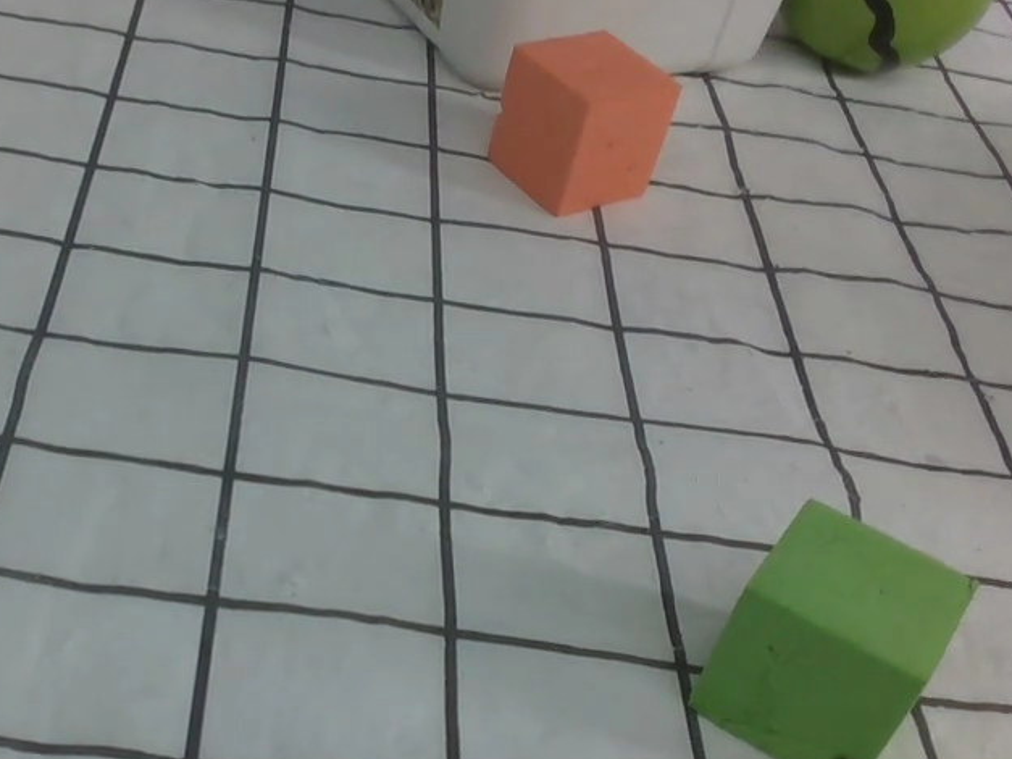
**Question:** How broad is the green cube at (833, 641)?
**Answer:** 3.5cm

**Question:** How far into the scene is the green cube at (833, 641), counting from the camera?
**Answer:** 26.5cm

